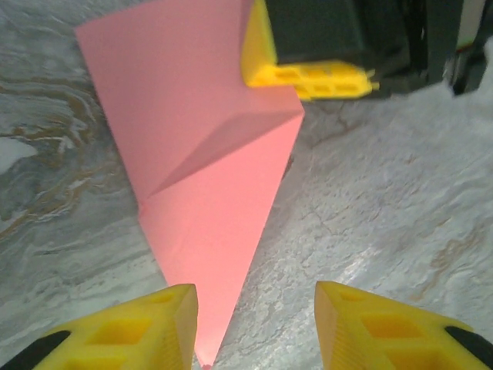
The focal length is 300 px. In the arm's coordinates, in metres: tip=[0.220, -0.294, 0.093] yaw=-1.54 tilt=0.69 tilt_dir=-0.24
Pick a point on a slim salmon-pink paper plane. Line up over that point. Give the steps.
Slim salmon-pink paper plane: pixel (209, 177)
Spot straight below the gripper: (228, 281)
Error right in the picture ≈ -0.011 m
Error up in the picture ≈ 0.050 m
Picture right, in the arm's axes = (cos(yaw), sin(yaw)) = (cos(-1.54), sin(-1.54)) = (0.031, -1.000)
Picture up, in the arm's axes = (-sin(yaw), cos(yaw)) = (1.000, 0.031)
Move = error right * picture right + error up * picture up = -0.011 * (0.031, -1.000) + 0.050 * (1.000, 0.031) = (0.050, 0.013) m
New position = tip + move = (0.220, -0.294) + (0.050, 0.013) = (0.270, -0.281) m
Length of the move = sqrt(0.050^2 + 0.013^2) = 0.052 m
Lined up already (within 0.02 m)? 0.052 >= 0.02, so no
